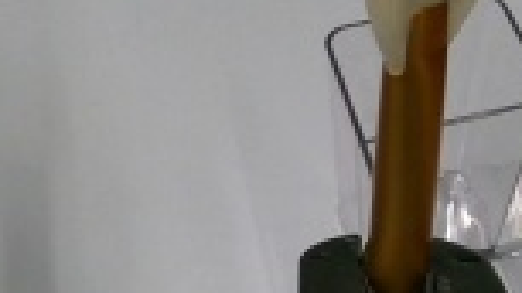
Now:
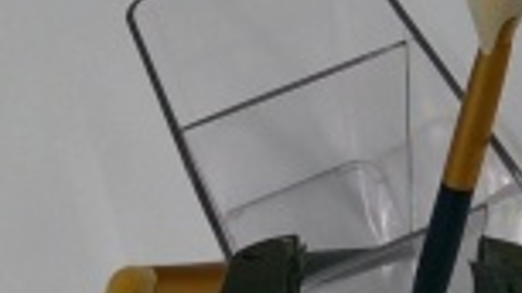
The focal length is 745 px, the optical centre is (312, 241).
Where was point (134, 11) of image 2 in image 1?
[332, 39]
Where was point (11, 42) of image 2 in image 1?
[164, 17]
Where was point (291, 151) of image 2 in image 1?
hidden
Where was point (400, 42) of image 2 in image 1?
out of view
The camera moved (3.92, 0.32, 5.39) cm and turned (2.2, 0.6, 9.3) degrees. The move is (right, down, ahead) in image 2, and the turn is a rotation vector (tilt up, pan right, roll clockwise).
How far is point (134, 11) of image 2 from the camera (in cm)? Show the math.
In image 1: (332, 39)
Lens distortion: small
With the camera's turn undone = (332, 39) rotated by (-2.2, -0.6, -9.3) degrees = (294, 69)
Shift in x = 294 - 134 = 160 px
Pixels from centre = 294 - 312 = -18 px
Depth = (focal length × move right - pixels from centre × move ahead) / shift = (745 × 3.92 - (-18) × 5.39) / 160 = (2920.4 - (-97.02)) / 160 = 3017.42 / 160 = 18.9 cm
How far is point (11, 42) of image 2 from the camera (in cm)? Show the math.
In image 1: (164, 17)
Lens distortion: small
With the camera's turn undone = (164, 17) rotated by (-2.2, -0.6, -9.3) degrees = (126, 74)
Shift in x = 126 - 11 = 115 px
Pixels from centre = 126 - 312 = -186 px
Depth = (focal length × move right - pixels from centre × move ahead) / shift = (745 × 3.92 - (-186) × 5.39) / 115 = (2920.4 - (-1002.54)) / 115 = 3922.94 / 115 = 34.1 cm
